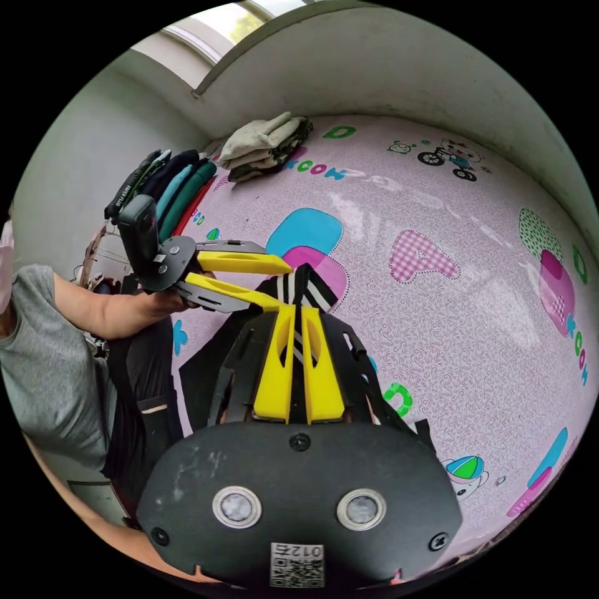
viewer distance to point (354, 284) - 256 mm
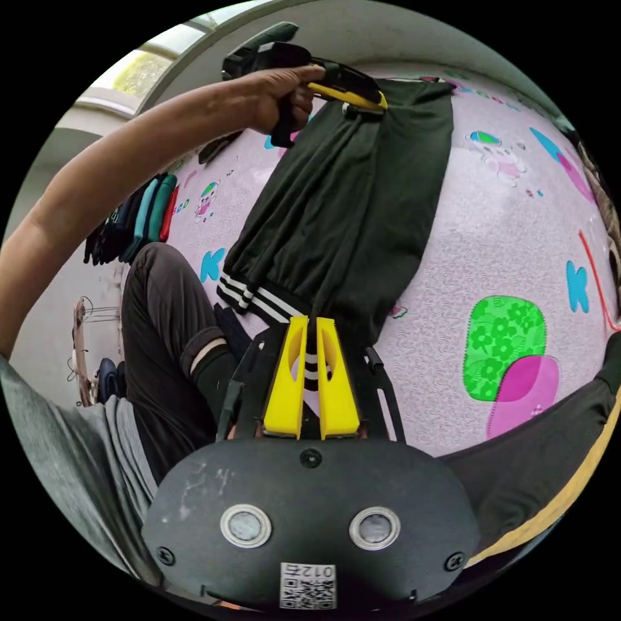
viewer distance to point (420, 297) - 210 mm
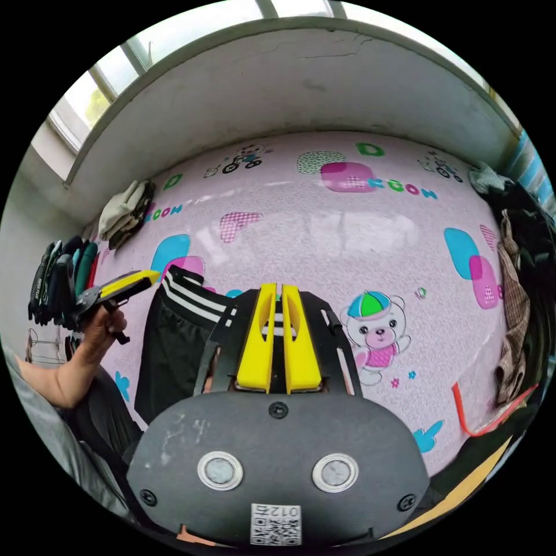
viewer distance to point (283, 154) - 429 mm
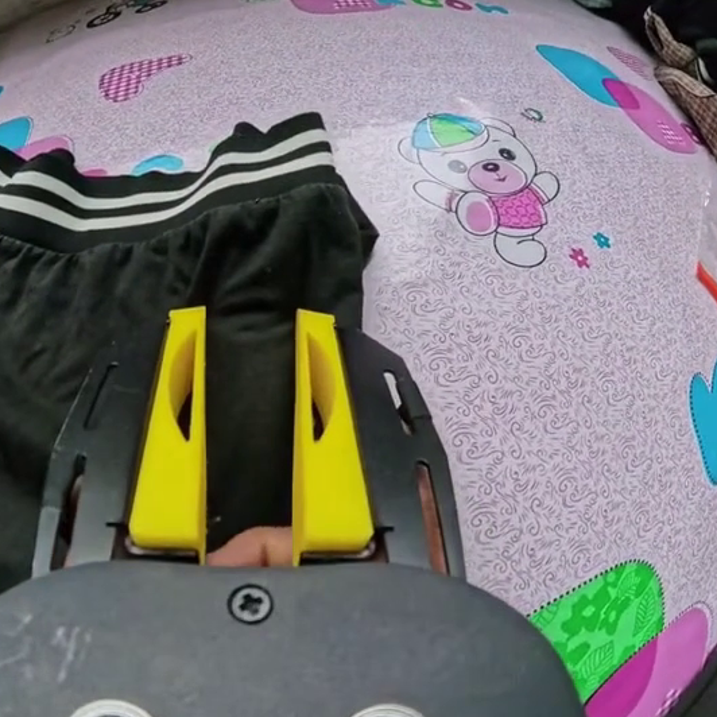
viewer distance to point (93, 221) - 203 mm
